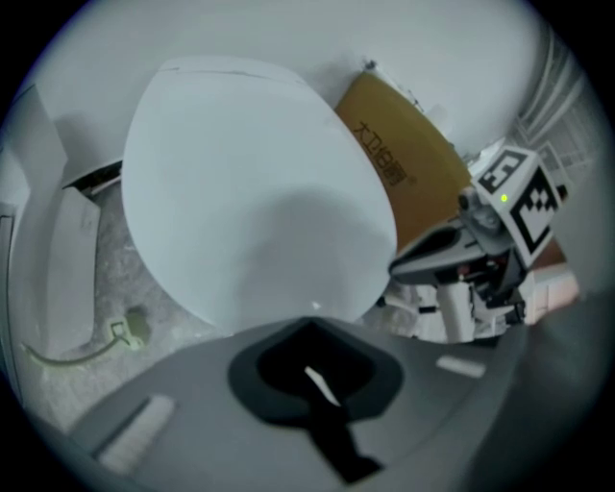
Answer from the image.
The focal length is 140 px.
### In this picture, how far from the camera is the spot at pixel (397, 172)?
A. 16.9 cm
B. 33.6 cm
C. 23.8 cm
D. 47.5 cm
D

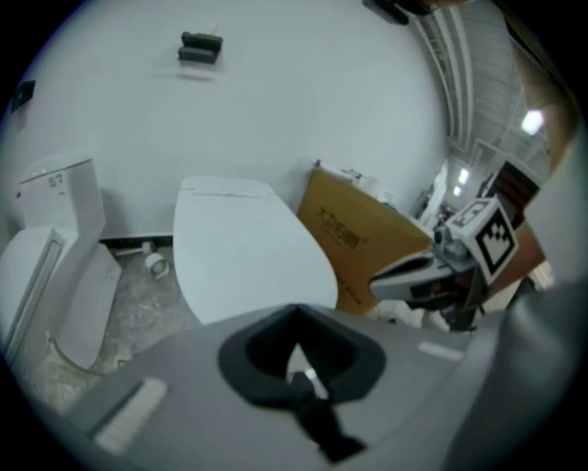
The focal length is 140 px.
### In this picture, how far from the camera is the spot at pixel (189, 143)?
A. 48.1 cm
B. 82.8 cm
A

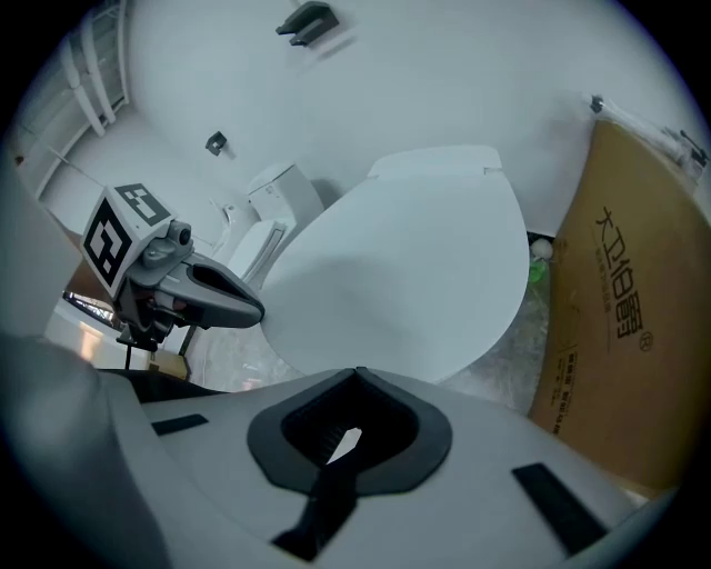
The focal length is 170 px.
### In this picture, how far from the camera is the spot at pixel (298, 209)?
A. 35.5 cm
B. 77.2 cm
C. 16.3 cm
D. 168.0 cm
B

